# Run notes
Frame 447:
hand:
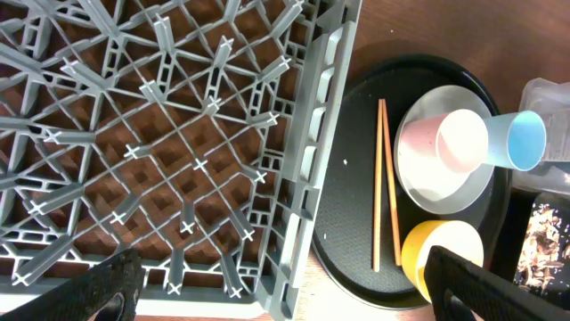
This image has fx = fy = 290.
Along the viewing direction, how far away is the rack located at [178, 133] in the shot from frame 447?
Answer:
I'd estimate 0.314 meters.
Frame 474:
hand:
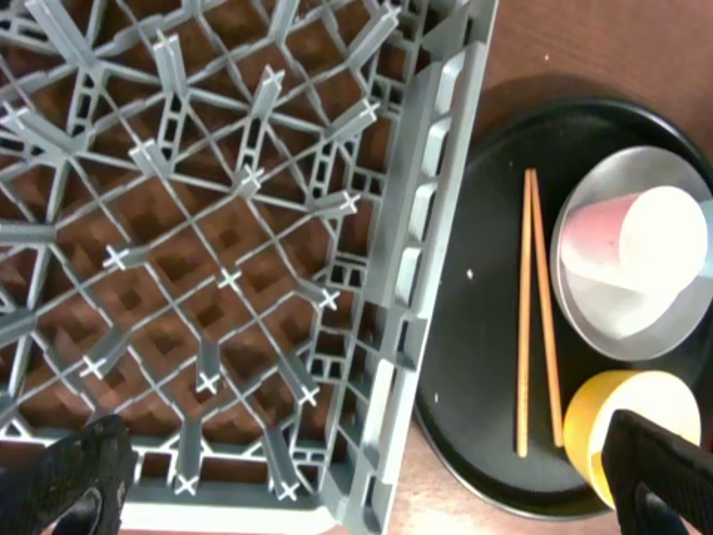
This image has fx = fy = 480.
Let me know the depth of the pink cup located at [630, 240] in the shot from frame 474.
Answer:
The depth is 0.351 meters.
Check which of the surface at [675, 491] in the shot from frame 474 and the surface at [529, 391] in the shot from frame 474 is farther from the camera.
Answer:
The more distant is the surface at [529, 391] in the shot from frame 474.
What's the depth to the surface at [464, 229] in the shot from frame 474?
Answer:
Close to 0.377 meters.
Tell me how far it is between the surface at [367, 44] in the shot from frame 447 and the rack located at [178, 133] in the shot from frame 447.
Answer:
Somewhere around 0.269 meters.
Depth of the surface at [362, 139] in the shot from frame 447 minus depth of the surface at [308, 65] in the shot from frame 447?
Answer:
My estimate is 0.055 meters.
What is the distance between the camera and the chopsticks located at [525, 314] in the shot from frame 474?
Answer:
I'd say 0.395 meters.
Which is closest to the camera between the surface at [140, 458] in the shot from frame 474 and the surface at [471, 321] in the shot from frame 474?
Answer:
It looks like the surface at [140, 458] in the shot from frame 474 is nearer.
